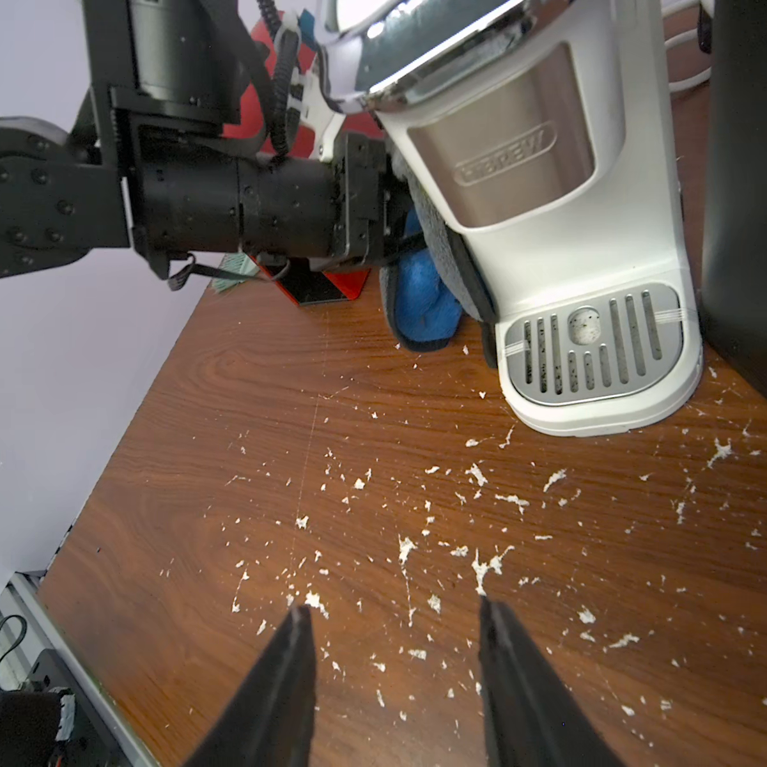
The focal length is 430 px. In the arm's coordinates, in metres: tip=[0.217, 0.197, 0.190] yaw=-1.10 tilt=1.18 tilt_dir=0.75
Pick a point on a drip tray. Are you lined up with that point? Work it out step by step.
Drip tray: at (590, 349)
Going straight down, the gripper lands at: (579, 685)
Error right in the picture ≈ 0.053 m
Error up in the picture ≈ 0.158 m
Picture right, in the arm's axes = (cos(yaw), sin(yaw)) = (cos(-1.10), sin(-1.10)) = (0.454, -0.891)
Picture up, in the arm's axes = (-sin(yaw), cos(yaw)) = (0.891, 0.454)
Move = error right * picture right + error up * picture up = 0.053 * (0.454, -0.891) + 0.158 * (0.891, 0.454) = (0.165, 0.025) m
Target = tip + move = (0.217, 0.197) + (0.165, 0.025) = (0.382, 0.222) m
Distance to move = sqrt(0.165^2 + 0.025^2) = 0.167 m
Lined up (within 0.02 m)? 0.167 >= 0.02, so no
